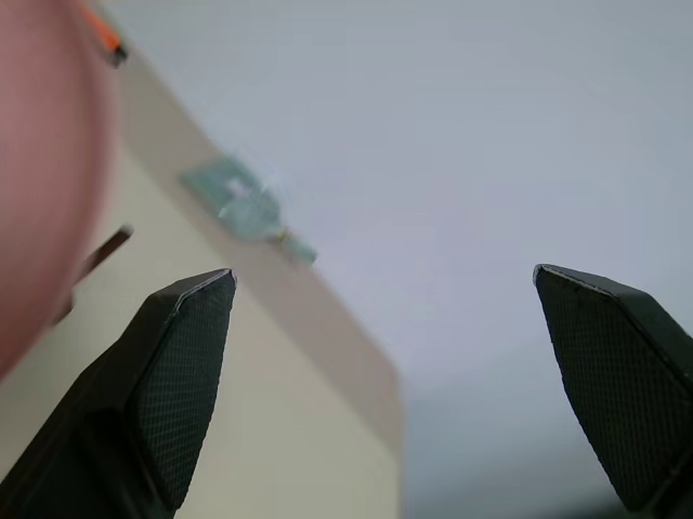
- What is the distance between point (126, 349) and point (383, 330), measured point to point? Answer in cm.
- 70.0 cm
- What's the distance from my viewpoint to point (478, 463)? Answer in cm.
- 82.1 cm
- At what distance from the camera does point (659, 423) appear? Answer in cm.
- 6.2 cm
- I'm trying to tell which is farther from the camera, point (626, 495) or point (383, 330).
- point (383, 330)
